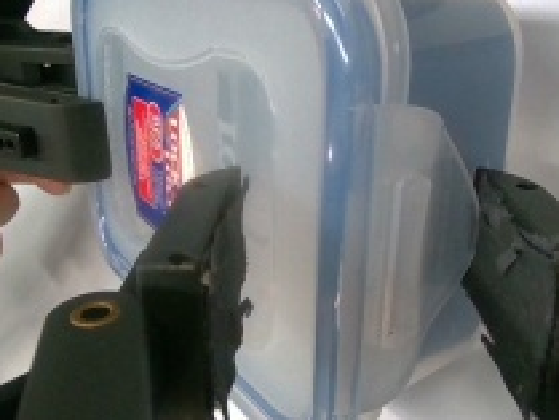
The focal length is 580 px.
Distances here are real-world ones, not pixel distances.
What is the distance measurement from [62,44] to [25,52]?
0.013 metres

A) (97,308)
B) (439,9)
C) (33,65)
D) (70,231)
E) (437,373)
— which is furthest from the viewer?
(70,231)

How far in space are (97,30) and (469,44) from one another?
10.0cm

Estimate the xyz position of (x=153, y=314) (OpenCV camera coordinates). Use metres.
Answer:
(-0.015, 0.012, 0.071)

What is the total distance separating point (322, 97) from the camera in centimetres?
7.7

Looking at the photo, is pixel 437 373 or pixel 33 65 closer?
pixel 437 373

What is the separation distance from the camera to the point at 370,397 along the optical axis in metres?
0.087

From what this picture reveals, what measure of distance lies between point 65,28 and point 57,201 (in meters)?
0.168

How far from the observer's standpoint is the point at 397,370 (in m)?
0.089

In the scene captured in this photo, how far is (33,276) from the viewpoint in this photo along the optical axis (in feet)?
1.046

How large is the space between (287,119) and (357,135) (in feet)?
0.045

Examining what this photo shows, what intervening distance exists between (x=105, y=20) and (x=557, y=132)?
0.115 meters

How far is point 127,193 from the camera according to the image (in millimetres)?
164

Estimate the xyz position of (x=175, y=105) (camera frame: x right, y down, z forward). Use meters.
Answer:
(-0.021, -0.021, 0.119)

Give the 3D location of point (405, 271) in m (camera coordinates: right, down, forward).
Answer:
(0.018, 0.009, 0.083)

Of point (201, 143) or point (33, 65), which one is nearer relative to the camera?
point (201, 143)

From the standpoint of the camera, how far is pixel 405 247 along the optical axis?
8.1cm

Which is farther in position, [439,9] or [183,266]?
[439,9]

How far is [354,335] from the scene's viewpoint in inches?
3.28

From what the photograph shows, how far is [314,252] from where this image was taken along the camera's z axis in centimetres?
8.4

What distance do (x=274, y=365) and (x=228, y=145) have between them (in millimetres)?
37

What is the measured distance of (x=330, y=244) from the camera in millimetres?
80

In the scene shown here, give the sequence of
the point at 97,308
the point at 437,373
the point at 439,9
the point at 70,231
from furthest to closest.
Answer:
the point at 70,231
the point at 437,373
the point at 439,9
the point at 97,308
